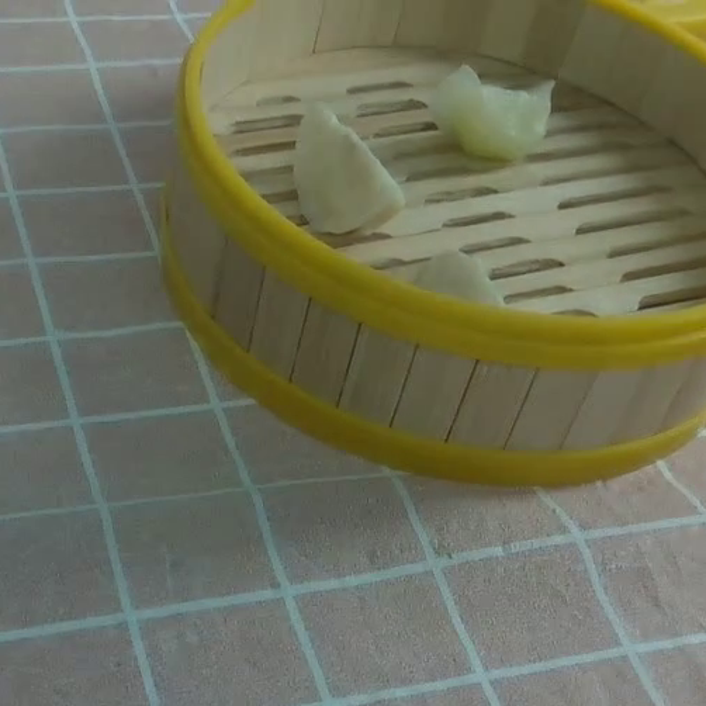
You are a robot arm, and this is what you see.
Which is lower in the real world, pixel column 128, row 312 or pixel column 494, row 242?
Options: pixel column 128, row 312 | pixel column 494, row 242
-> pixel column 128, row 312
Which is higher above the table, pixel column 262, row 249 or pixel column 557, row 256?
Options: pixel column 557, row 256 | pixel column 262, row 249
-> pixel column 262, row 249
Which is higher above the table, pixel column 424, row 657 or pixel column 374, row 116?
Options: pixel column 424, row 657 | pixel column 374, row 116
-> pixel column 374, row 116
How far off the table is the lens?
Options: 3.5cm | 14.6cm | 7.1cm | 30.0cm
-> 30.0cm
